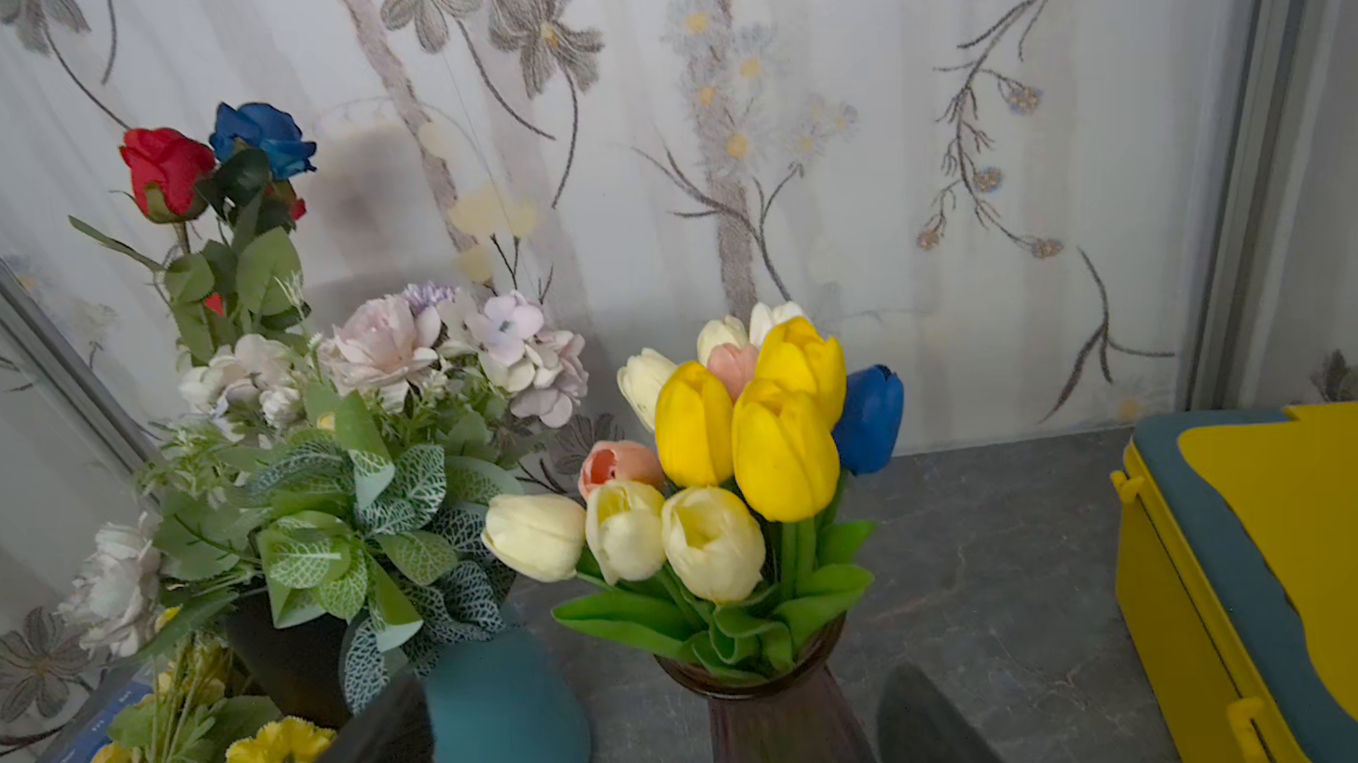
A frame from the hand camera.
Exchanging the blue tulip at <868, 427> with the cream tulip at <625, 504>, does the blue tulip at <868, 427> travel toward the image's right or left side?
Left

To decrease the gap between the blue tulip at <868, 427> and the cream tulip at <625, 504> by moving only the blue tulip at <868, 427>, do I sweep it right or left in the image?
Left

